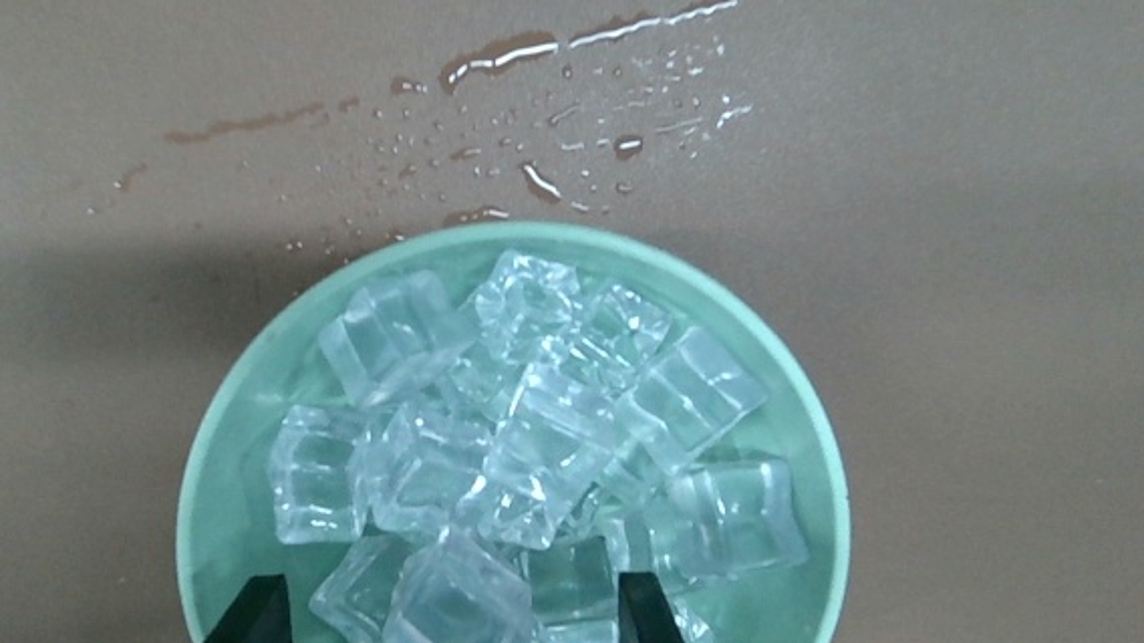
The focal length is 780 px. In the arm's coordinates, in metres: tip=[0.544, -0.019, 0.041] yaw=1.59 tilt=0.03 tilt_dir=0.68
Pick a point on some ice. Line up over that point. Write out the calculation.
Ice: at (399, 333)
Going straight down, the gripper lands at: (452, 605)
Error right in the image ≈ -0.010 m
Error up in the image ≈ 0.057 m
Image right, in the arm's axes = (cos(yaw), sin(yaw)) = (cos(1.59), sin(1.59)) = (-0.019, 1.000)
Image up, in the arm's axes = (-sin(yaw), cos(yaw)) = (-1.000, -0.019)
Move = error right × image right + error up × image up = -0.010 × (-0.019, 1.000) + 0.057 × (-1.000, -0.019) = (-0.057, -0.011) m
New position = tip + move = (0.544, -0.019) + (-0.057, -0.011) = (0.487, -0.030) m
Length of the move = √((-0.057)² + (-0.011)²) = 0.058 m
Lined up before the move (within 0.02 m)? 0.058 ≥ 0.02, so no
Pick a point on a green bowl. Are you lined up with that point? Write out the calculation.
Green bowl: at (774, 619)
Going straight down, the gripper lands at: (452, 605)
Error right in the image ≈ 0.068 m
Error up in the image ≈ -0.004 m
Image right, in the arm's axes = (cos(yaw), sin(yaw)) = (cos(1.59), sin(1.59)) = (-0.019, 1.000)
Image up, in the arm's axes = (-sin(yaw), cos(yaw)) = (-1.000, -0.019)
Move = error right × image right + error up × image up = 0.068 × (-0.019, 1.000) + (-0.004) × (-1.000, -0.019) = (0.003, 0.068) m
New position = tip + move = (0.544, -0.019) + (0.003, 0.068) = (0.547, 0.049) m
Length of the move = √(0.003² + 0.068²) = 0.068 m
Lined up (within 0.02 m)? 0.068 ≥ 0.02, so no
